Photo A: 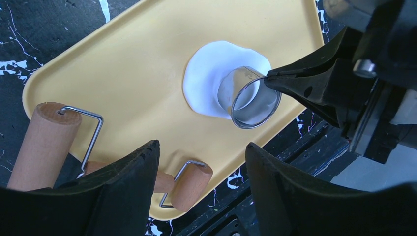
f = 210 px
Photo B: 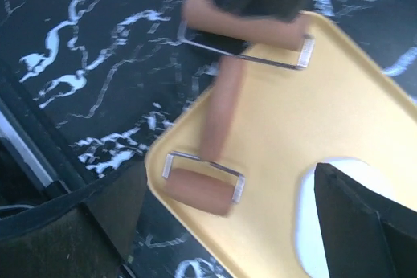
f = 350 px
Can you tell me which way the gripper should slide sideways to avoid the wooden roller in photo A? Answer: Right
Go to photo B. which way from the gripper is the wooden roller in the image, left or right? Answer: Right
